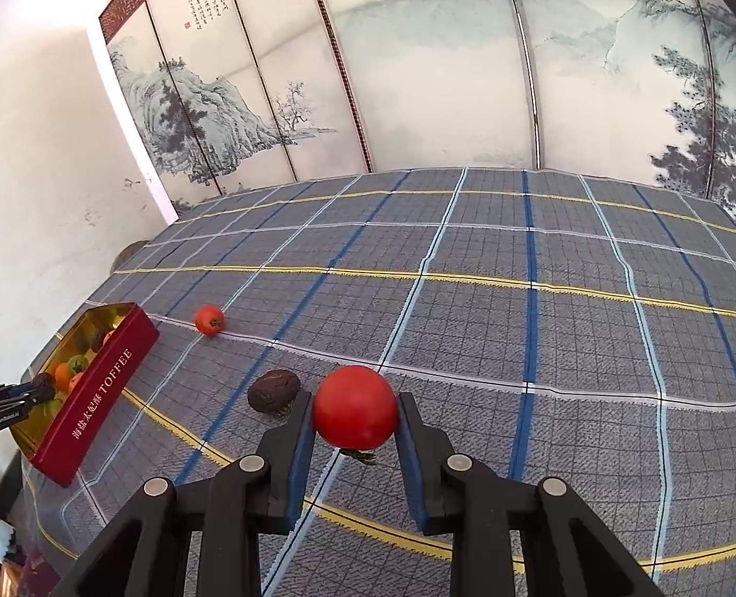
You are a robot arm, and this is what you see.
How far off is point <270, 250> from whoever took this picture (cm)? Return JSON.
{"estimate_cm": 43.6}
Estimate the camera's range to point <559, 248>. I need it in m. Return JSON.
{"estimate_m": 0.295}
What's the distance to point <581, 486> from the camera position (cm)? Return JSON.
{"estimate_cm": 12.6}
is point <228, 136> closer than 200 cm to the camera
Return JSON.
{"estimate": true}
